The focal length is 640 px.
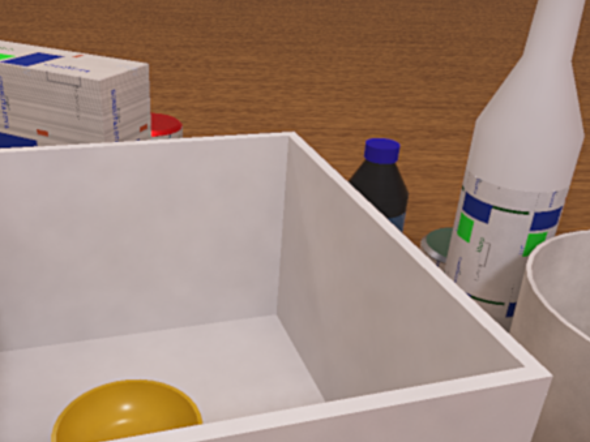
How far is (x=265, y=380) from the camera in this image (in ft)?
1.600

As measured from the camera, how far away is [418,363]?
33.7 cm

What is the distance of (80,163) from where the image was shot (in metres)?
0.449

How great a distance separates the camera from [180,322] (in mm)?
538

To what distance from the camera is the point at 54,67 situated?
0.480 metres

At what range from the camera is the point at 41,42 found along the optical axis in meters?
1.557

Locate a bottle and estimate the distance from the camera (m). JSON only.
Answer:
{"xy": [522, 153], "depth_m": 0.467}

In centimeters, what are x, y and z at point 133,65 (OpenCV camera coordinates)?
(-12.6, -12.1, 49.8)

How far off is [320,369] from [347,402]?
0.818 ft

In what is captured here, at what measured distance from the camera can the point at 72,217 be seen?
0.464 meters

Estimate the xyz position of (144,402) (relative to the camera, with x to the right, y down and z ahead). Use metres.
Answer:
(-0.105, 0.127, 0.435)

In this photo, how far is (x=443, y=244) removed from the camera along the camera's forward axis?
2.116 ft
